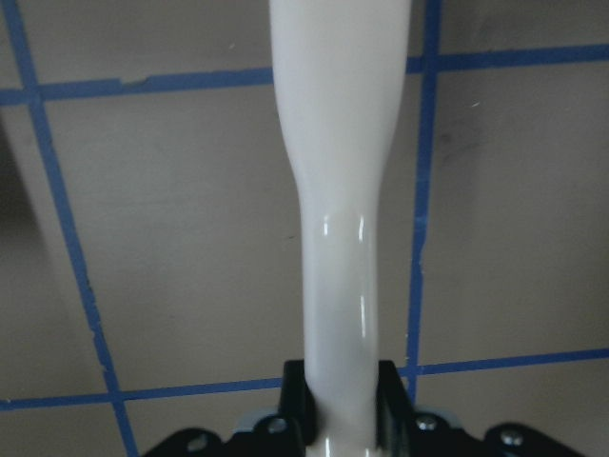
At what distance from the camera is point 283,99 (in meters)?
0.135

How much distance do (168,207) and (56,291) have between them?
0.111 metres

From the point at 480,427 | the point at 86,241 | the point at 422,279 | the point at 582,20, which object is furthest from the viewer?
the point at 480,427

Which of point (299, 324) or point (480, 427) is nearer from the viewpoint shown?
point (299, 324)

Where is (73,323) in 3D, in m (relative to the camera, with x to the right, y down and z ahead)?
(-0.180, 0.074, 0.334)

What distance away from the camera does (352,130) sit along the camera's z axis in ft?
0.425

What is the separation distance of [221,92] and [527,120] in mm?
201

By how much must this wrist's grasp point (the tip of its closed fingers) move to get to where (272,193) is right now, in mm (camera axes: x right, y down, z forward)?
(-37, -82, 143)

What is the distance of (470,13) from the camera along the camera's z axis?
0.265m

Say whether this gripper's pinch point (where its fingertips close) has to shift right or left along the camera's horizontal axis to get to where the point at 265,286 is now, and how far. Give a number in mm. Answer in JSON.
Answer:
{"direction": "left", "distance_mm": 45}

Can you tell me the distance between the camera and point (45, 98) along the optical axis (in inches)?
10.64

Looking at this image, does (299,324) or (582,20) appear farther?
(299,324)

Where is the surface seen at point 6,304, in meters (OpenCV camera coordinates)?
(-0.226, 0.058, 0.325)

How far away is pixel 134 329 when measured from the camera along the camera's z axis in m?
0.340

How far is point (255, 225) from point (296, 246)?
0.110ft

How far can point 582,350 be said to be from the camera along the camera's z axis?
1.223 ft

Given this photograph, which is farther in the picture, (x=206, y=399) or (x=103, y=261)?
(x=206, y=399)

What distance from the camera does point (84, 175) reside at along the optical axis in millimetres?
291

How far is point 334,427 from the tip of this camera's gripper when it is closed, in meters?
0.021

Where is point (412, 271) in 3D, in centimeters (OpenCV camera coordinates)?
(7.7, 3.5, 33.3)

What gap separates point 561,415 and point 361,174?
0.394 metres

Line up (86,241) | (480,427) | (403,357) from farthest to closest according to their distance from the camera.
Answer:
(480,427), (403,357), (86,241)

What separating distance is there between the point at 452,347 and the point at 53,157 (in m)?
0.328

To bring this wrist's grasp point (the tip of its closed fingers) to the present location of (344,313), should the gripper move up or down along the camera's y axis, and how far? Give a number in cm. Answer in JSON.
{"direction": "up", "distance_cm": 3.3}

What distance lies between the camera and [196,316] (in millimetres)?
338

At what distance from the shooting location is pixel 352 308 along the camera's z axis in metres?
0.136

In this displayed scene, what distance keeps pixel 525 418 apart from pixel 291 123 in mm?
394
